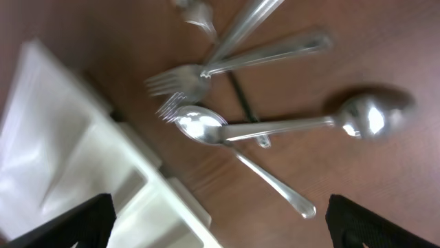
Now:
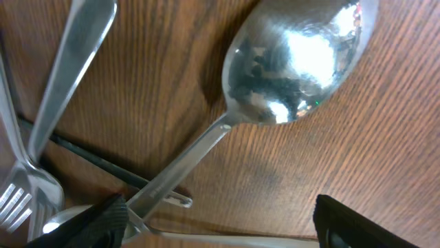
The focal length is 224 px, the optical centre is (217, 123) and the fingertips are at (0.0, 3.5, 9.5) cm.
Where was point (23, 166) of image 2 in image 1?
[204, 74]
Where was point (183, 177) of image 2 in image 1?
[277, 131]
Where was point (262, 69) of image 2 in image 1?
[359, 113]
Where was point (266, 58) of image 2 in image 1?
[362, 111]
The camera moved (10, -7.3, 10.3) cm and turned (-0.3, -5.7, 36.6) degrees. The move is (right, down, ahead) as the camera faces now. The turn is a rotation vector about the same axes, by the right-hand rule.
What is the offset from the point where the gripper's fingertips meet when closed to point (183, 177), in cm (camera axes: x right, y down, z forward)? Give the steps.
In image 1: (277, 131)
Lens distortion: small
With the camera's turn undone = (277, 131) rotated by (0.3, 5.7, -36.6) degrees = (292, 85)
Parallax in x = 292 − 183 = 109 px
Pixels from centre = 292 − 217 = 75 px
Depth = (focal length × move right − pixels from centre × move ahead) ÷ parallax = (224 × 10 − 75 × 10.3) ÷ 109 = (2240 − 772.5) ÷ 109 = 1467.5 ÷ 109 = 13.5 cm
Right of the camera = (x − centre x) × depth ÷ focal length = (183 − 217) × 13.5 ÷ 224 = -2.0 cm
Down from the camera = (y − centre y) × depth ÷ focal length = (177 − 123) × 13.5 ÷ 224 = 3.3 cm
Offset = (right, down, depth) − fingertips = (-2.0, 3.3, 13.5) − (0.0, 3.5, 9.5) = (-2.0, -0.2, 4.0) cm
Would closing now pinch that exact spot? no
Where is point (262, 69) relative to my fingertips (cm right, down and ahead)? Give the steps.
In image 1: (359, 113)
Lens distortion: small
With the camera's turn undone = (359, 113) rotated by (0.3, 5.7, -36.6) degrees = (353, 16)
Parallax in x = 353 − 262 = 91 px
Pixels from centre = 353 − 217 = 136 px
Depth = (focal length × move right − pixels from centre × move ahead) ÷ parallax = (224 × 10 − 136 × 10.3) ÷ 91 = (2240 − 1400.8) ÷ 91 = 839.2 ÷ 91 = 9.2 cm
Right of the camera = (x − centre x) × depth ÷ focal length = (262 − 217) × 9.2 ÷ 224 = 1.8 cm
Down from the camera = (y − centre y) × depth ÷ focal length = (69 − 123) × 9.2 ÷ 224 = -2.2 cm
Offset = (right, down, depth) − fingertips = (1.8, -2.2, 9.2) − (0.0, 3.5, 9.5) = (1.8, -5.7, -0.3) cm
Would closing now pinch that exact spot? no
